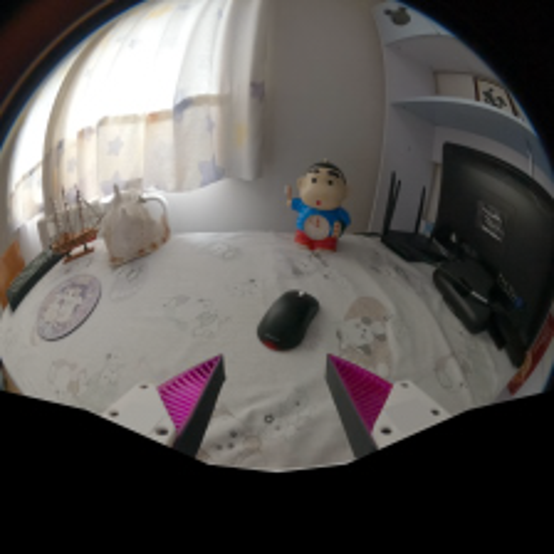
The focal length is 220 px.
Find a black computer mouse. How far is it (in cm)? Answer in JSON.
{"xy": [285, 325], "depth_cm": 30.1}
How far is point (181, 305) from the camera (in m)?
0.347
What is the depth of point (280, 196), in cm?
79.9
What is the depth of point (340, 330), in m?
0.328
